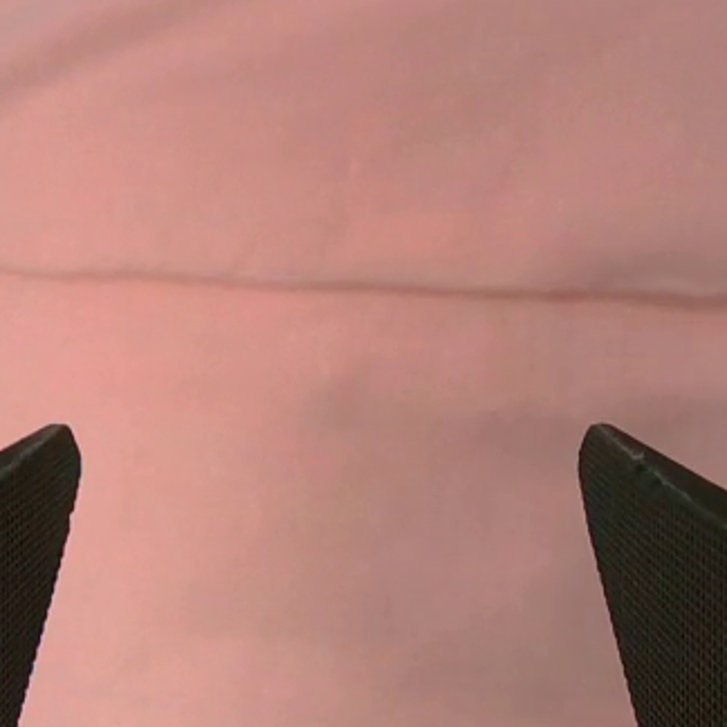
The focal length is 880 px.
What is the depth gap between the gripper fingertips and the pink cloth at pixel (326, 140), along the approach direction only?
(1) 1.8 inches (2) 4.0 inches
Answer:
2
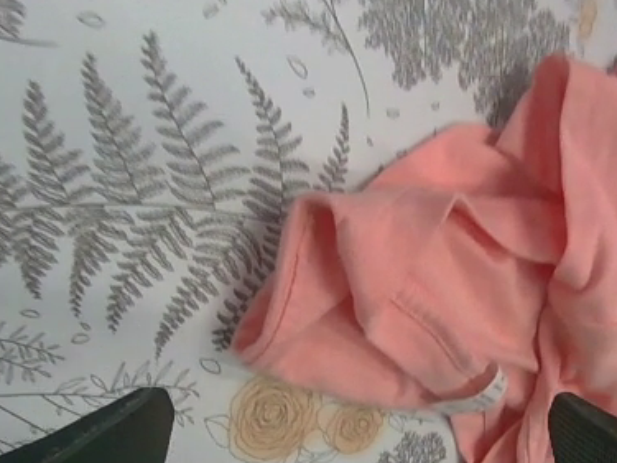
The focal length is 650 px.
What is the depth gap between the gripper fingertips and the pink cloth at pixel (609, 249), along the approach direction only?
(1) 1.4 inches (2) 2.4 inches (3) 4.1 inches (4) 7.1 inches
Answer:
3
